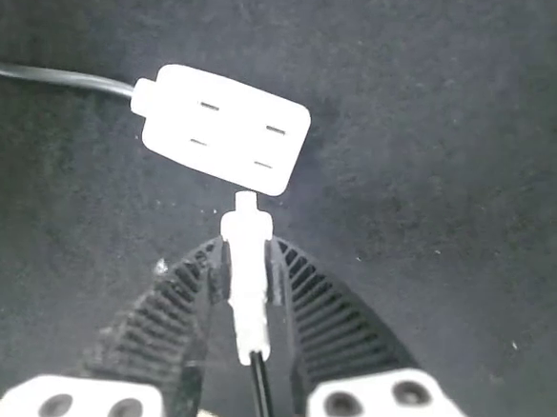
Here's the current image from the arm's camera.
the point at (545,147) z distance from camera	159 millimeters
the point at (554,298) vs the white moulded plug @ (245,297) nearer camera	The white moulded plug @ (245,297)
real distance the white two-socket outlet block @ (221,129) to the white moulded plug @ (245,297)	52 millimeters
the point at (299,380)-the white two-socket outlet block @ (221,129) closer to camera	The point at (299,380)
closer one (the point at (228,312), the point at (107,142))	The point at (107,142)
